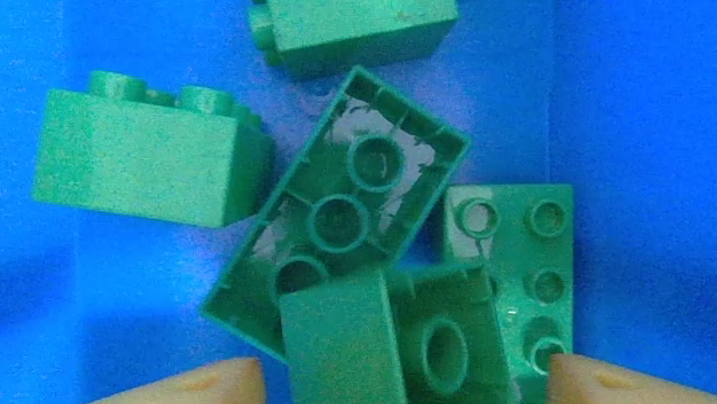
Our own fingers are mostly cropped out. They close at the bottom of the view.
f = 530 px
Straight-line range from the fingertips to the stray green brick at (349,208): 1.7 inches.
